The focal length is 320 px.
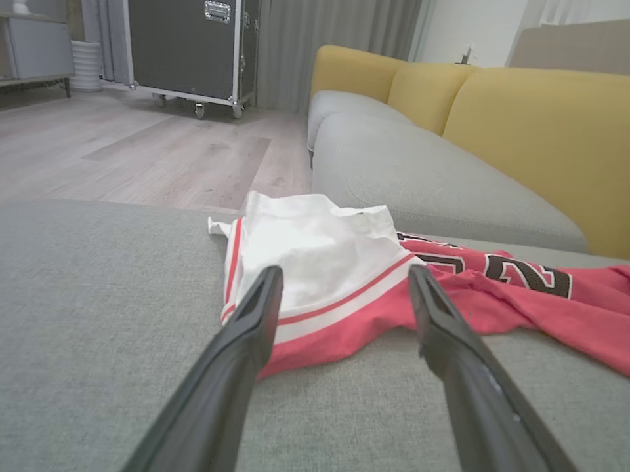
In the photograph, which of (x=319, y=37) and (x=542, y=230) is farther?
(x=319, y=37)

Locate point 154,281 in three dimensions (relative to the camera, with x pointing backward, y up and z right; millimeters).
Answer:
(-247, -34, -119)

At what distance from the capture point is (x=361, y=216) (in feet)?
0.78

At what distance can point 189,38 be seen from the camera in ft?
7.16

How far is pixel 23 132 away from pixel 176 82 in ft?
3.26

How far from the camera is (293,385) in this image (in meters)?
0.18

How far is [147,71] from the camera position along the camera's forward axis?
2.27 metres

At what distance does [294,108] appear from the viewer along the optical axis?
3434 millimetres

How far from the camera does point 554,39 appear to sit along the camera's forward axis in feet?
4.21

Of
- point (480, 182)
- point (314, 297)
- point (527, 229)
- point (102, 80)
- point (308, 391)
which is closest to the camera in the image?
point (308, 391)

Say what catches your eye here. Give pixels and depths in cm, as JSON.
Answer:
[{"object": "yellow backrest", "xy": [579, 145], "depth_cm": 74.5}]

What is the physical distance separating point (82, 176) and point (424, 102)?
1.65 m

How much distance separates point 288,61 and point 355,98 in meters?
1.49

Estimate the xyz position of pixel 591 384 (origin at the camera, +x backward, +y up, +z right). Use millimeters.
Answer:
(-198, -104, 193)

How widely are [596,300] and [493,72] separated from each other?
1326 mm

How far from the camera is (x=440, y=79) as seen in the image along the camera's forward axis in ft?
5.32

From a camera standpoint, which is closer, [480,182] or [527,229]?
[527,229]

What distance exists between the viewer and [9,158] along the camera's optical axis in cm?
132.7
